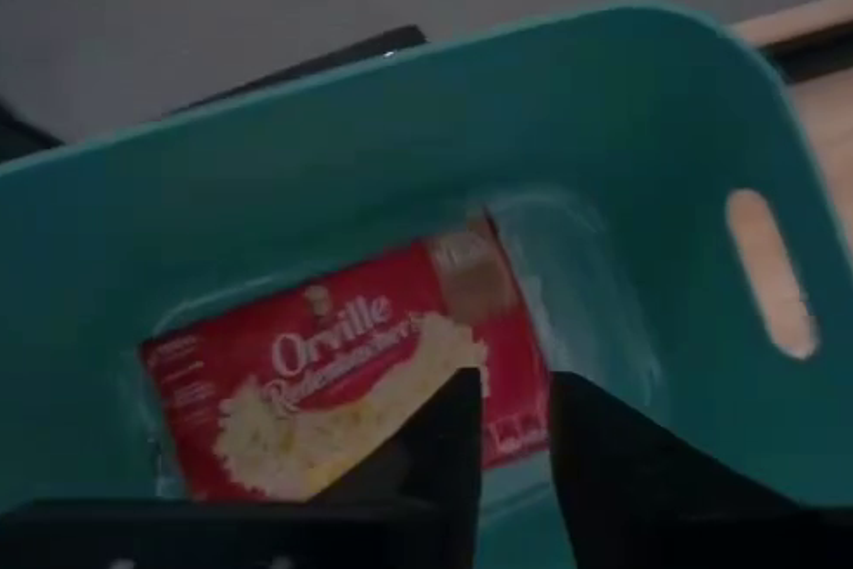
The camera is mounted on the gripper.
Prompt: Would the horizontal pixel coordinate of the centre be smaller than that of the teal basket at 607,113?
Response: Yes

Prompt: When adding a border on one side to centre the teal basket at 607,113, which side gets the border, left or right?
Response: Right

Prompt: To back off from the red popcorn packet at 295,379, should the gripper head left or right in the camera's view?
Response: Right

